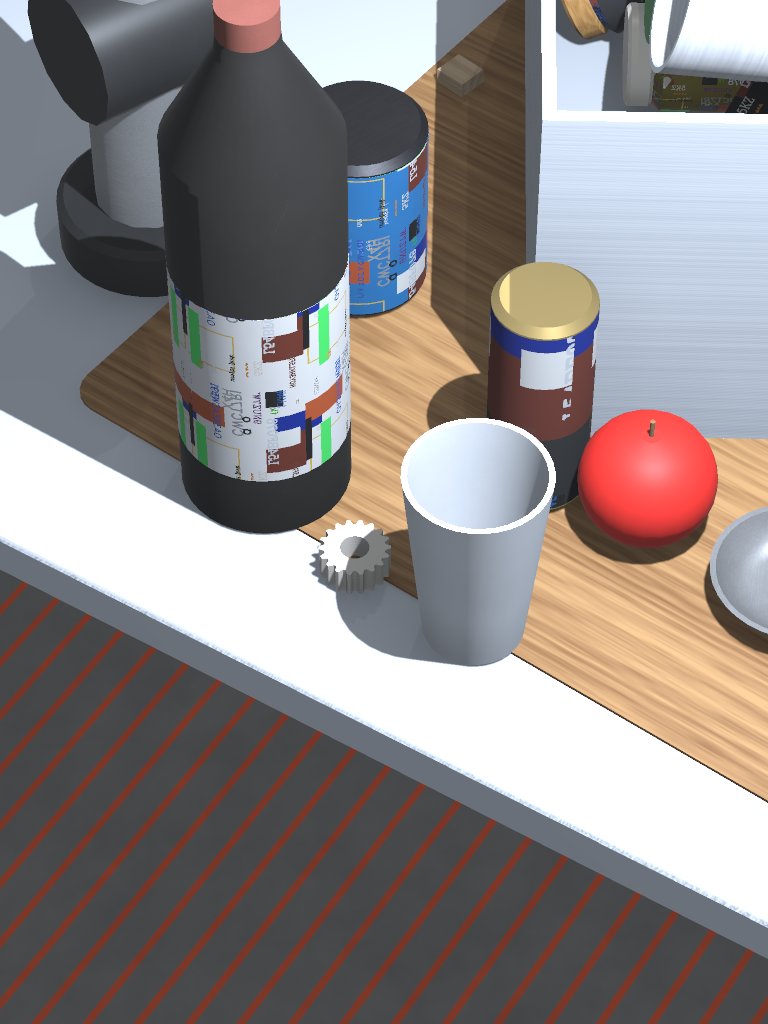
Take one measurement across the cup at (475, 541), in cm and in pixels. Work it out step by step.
Actual size ≈ 6.2 cm
Edges: (410, 541), (542, 541)
Apparent size = 542 - 410 = 132 px
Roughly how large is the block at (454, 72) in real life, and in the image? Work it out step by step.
Actual size ≈ 2.2 cm
Edges: (443, 65), (476, 85)
Apparent size = √((476 - 443)² + (85 - 65)²) = 39 px
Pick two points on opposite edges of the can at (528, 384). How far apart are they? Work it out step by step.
Actual size ≈ 5.2 cm
Edges: (488, 381), (593, 389)
Apparent size = √((593 - 488)² + (389 - 381)²) = 105 px
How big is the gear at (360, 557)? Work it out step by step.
Actual size ≈ 3.5 cm
Edges: (319, 557), (390, 557)
Apparent size = 390 - 319 = 71 px
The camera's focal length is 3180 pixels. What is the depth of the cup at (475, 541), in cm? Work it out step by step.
Distance from the camera = focal length · actual size / apparent size = 3180 · 6.2 / 132 = 149.4 cm
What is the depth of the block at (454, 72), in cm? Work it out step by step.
Distance from the camera = focal length · actual size / apparent size = 3180 · 2.2 / 39 = 179.4 cm
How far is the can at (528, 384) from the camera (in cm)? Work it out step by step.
Distance from the camera = focal length · actual size / apparent size = 3180 · 5.2 / 105 = 157.5 cm
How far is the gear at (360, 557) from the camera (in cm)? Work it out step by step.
Distance from the camera = focal length · actual size / apparent size = 3180 · 3.5 / 71 = 156.8 cm
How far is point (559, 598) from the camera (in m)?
1.591
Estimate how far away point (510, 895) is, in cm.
258.1
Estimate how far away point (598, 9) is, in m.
1.823
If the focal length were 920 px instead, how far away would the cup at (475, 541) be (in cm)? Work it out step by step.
Distance from the camera = focal length · actual size / apparent size = 920 · 6.2 / 132 = 43.2 cm
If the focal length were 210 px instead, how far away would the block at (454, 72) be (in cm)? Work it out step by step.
Distance from the camera = focal length · actual size / apparent size = 210 · 2.2 / 39 = 11.8 cm
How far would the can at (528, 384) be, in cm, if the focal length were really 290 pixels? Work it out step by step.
Distance from the camera = focal length · actual size / apparent size = 290 · 5.2 / 105 = 14.4 cm
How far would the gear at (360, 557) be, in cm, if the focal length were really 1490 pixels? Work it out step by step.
Distance from the camera = focal length · actual size / apparent size = 1490 · 3.5 / 71 = 73.5 cm
